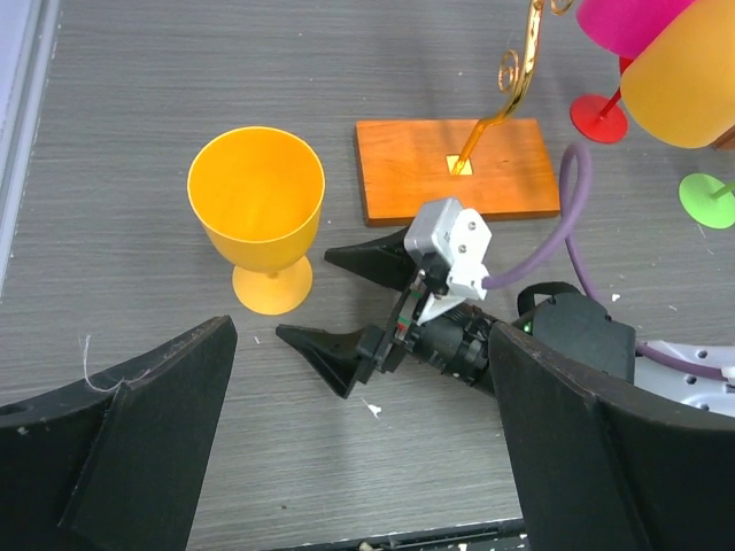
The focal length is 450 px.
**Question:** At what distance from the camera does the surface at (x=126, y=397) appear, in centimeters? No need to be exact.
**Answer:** Around 8 cm

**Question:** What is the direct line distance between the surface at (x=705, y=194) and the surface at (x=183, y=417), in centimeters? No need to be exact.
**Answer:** Around 63 cm

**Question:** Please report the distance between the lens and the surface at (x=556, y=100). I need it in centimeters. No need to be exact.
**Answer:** Around 56 cm

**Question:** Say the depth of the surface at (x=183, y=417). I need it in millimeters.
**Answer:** Around 109 mm

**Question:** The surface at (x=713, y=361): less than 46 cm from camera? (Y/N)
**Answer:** Y

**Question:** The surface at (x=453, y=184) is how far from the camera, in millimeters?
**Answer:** Around 469 mm

